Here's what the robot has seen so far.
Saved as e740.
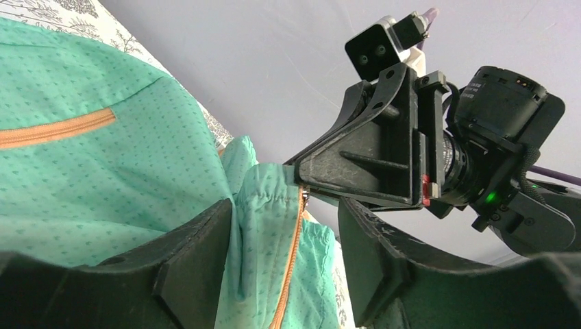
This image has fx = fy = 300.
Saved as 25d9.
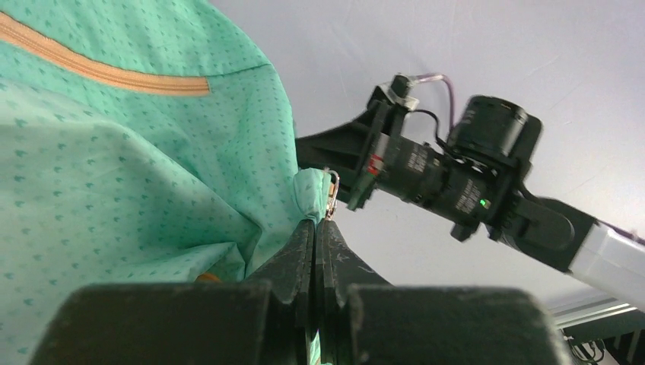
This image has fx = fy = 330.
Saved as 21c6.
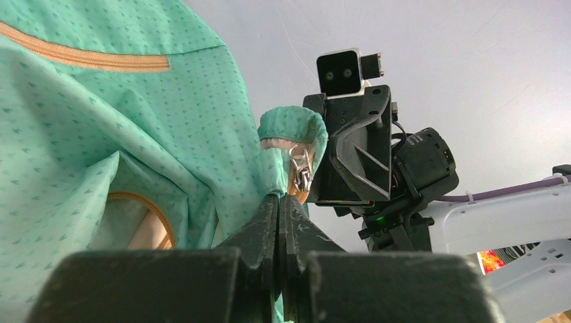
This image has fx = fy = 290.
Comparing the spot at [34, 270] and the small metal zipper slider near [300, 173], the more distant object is the small metal zipper slider near [300, 173].
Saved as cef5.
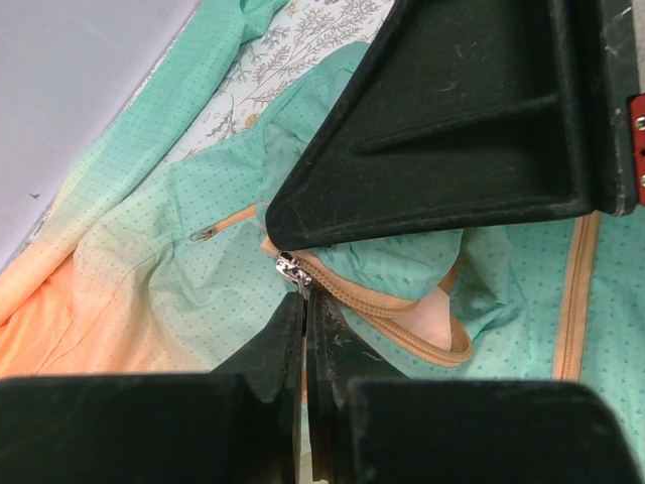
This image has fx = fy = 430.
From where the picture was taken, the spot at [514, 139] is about 102 mm away.
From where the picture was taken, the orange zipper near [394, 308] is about 140 mm away.
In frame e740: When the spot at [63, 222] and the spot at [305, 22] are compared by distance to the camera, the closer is the spot at [63, 222].
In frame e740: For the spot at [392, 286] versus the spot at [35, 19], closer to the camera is the spot at [392, 286].
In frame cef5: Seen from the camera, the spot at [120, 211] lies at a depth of 322 mm.
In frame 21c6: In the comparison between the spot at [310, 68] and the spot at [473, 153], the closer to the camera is the spot at [310, 68].
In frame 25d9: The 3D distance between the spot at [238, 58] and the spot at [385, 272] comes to 507 mm.
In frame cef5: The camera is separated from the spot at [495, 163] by 104 mm.
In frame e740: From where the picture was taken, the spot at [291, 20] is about 368 mm away.
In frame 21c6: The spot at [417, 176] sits 302 mm from the camera.
